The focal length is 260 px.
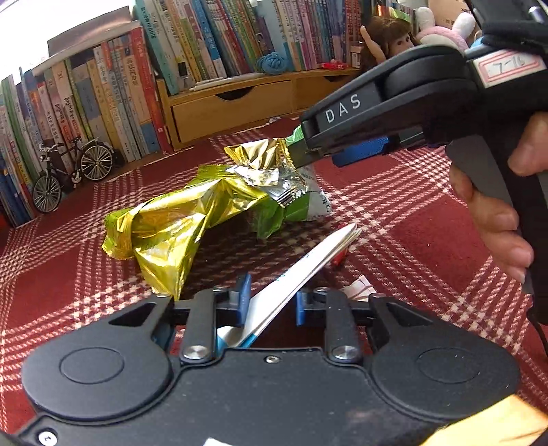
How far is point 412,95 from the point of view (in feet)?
0.227

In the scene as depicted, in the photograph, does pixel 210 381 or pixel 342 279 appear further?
pixel 342 279

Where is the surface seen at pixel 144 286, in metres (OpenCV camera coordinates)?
(-0.106, 0.058, 0.186)

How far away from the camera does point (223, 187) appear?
17.3 centimetres

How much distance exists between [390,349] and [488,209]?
0.274 ft

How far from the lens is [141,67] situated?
33.0 centimetres

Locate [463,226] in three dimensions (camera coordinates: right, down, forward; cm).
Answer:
(19.8, 1.0, 21.1)

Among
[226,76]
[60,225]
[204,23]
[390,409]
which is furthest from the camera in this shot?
[226,76]

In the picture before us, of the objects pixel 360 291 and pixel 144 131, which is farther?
pixel 144 131

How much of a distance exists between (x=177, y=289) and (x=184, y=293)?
29mm

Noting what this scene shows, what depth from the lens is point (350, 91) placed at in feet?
0.301

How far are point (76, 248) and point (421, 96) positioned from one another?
0.326 metres

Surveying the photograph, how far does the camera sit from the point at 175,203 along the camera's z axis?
171 millimetres

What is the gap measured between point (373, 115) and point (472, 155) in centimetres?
5.3

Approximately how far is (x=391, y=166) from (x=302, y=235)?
0.573 ft

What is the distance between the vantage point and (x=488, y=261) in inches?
6.79

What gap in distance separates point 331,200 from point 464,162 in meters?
0.167

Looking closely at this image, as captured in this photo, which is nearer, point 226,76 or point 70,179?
point 70,179

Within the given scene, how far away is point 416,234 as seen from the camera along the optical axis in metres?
0.210

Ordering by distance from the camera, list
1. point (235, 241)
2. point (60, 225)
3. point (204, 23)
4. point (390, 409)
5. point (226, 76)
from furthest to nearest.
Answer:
point (226, 76) > point (204, 23) > point (60, 225) > point (235, 241) > point (390, 409)

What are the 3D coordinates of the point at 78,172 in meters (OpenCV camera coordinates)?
(-0.342, -0.077, 0.349)

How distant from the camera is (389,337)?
6.5 cm

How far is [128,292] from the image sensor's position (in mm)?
182
